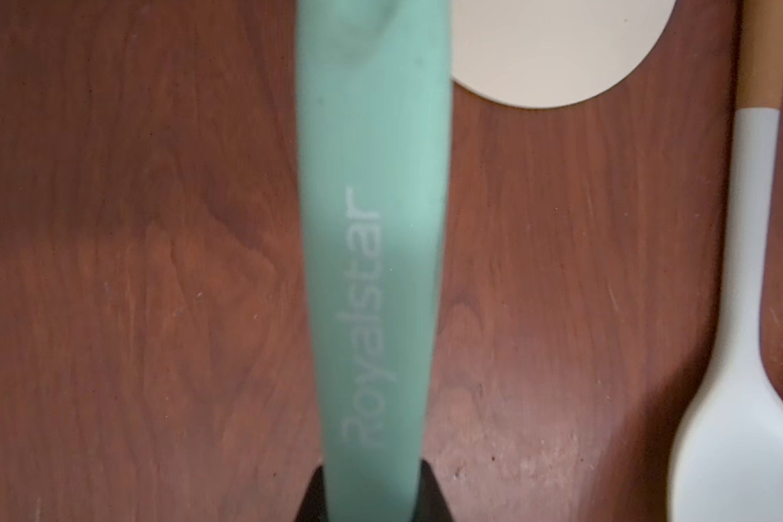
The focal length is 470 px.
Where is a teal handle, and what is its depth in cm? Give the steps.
Location: (372, 22)
Endpoints: (300, 198), (446, 198)
Size in the image = 446 - 300 = 146 px
True size ≈ 1.6 cm
Depth = focal length * true size / size in the image = 470 * 1.6 / 146 = 5.2 cm
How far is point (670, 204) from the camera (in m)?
0.217
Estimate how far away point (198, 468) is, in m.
0.188
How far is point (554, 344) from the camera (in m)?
0.209
